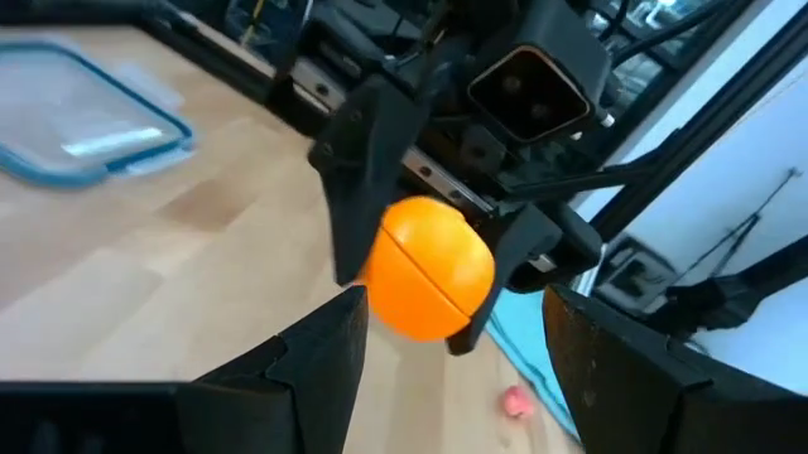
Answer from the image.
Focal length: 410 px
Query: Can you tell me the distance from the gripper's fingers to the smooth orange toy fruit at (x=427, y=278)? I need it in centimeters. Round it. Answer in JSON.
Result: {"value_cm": 4}
